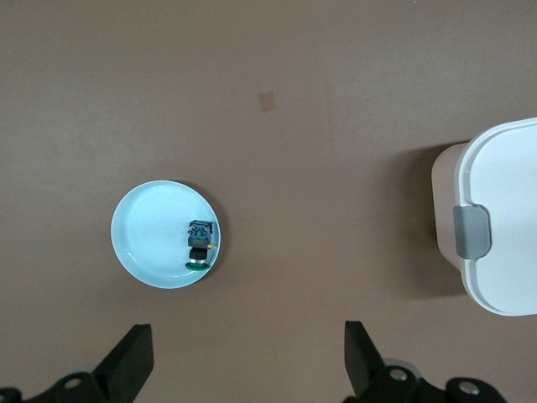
Would moving the gripper 180 mm in its pointing direction leave it still before the light blue plate at pixel column 150, row 222? Return JSON.
=> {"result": true}
Give me the side offset to the white lidded box at pixel column 503, row 219, measured from the fingertips. Answer in millimeters. Return JSON. Positive means right.
=> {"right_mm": 282}
What's the approach-axis offset to the white lidded box at pixel column 503, row 219 from the fingertips? Answer in millimeters. Return JSON.
=> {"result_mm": 216}
Determine the vertical component, in the gripper camera image, of the white lidded box at pixel column 503, row 219's offset from the gripper's pointing line. Answer in millimeters. Return JSON. Positive means down.
=> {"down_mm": -27}
teleop check: sideways distance from claw to the light blue plate at pixel column 150, row 222? Answer in millimeters. Return JSON. Use signs: + is right.
=> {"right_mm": -196}
